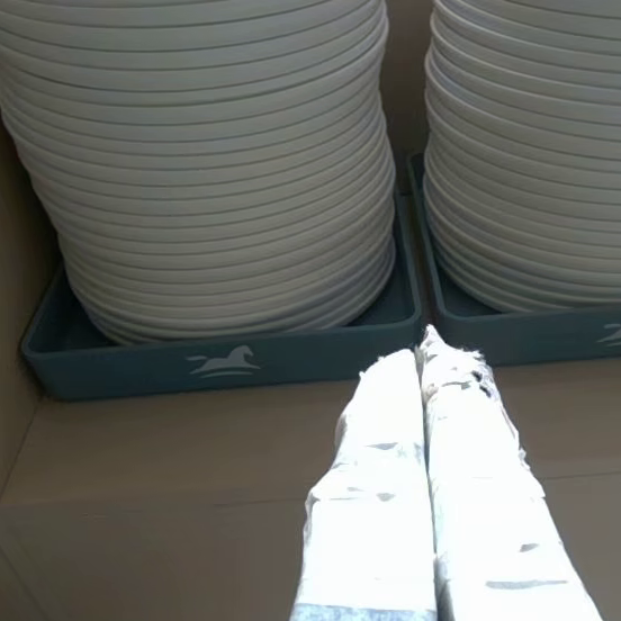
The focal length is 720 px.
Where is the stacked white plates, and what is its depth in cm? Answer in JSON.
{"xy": [224, 170], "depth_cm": 37.8}
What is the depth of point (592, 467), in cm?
39.4
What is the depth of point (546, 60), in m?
0.360
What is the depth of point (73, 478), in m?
0.411
